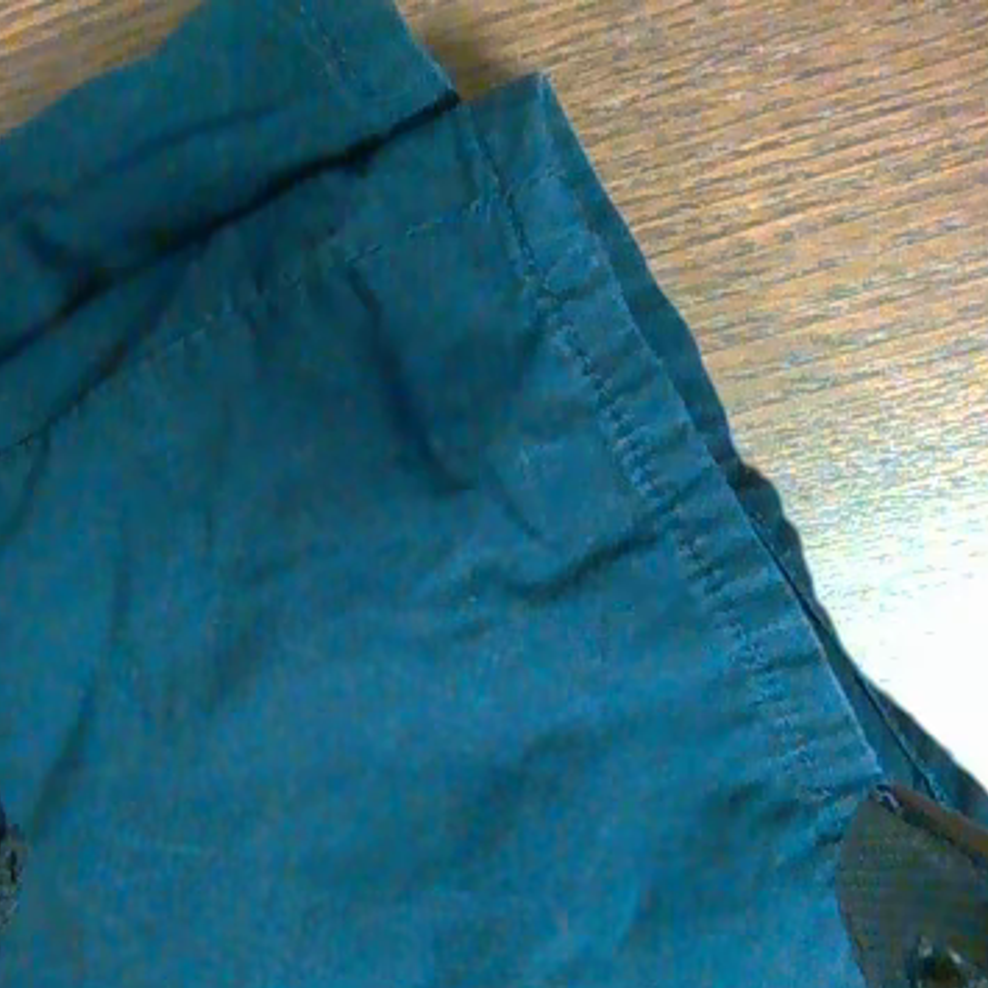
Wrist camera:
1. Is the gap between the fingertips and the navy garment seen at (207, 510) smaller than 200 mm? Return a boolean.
True
